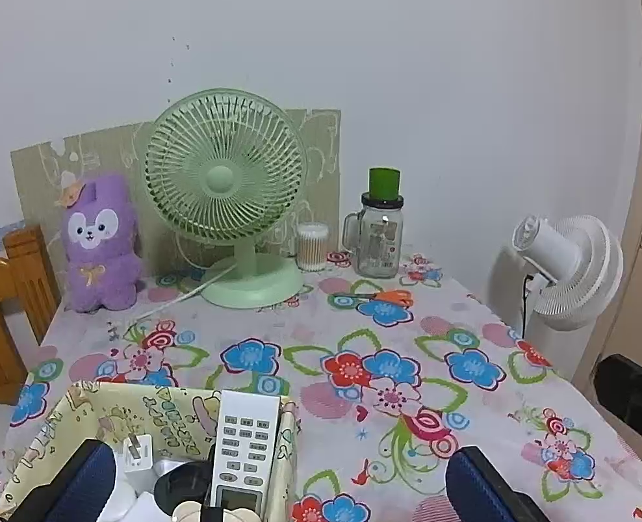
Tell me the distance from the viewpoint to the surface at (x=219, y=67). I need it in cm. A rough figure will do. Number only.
60
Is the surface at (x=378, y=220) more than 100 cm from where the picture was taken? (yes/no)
No.
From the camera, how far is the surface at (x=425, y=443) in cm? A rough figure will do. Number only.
36
